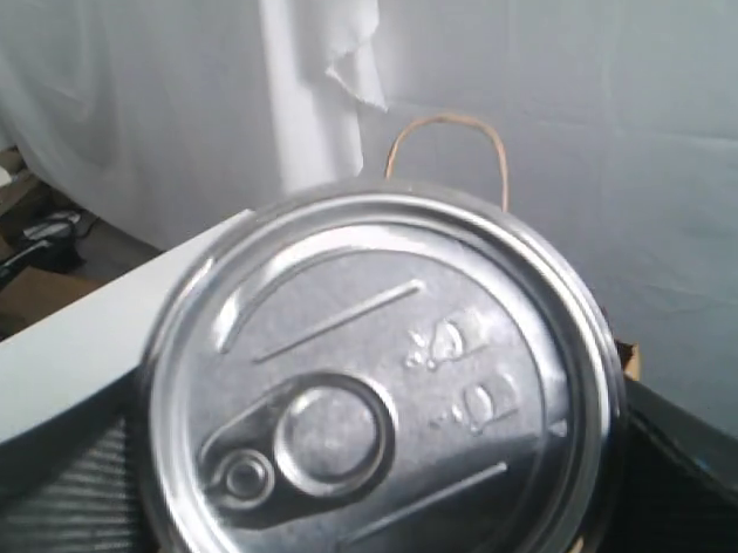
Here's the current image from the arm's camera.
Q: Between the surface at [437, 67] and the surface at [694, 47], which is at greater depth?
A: The surface at [437, 67] is deeper.
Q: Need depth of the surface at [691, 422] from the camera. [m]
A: 0.089 meters from the camera.
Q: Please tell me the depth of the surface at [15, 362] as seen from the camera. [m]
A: Roughly 0.663 meters.
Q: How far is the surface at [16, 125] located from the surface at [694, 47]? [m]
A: Roughly 2.368 meters in a straight line.
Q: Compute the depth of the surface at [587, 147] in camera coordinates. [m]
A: About 0.819 meters.
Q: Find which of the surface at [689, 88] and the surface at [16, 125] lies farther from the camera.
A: The surface at [16, 125] lies farther out.
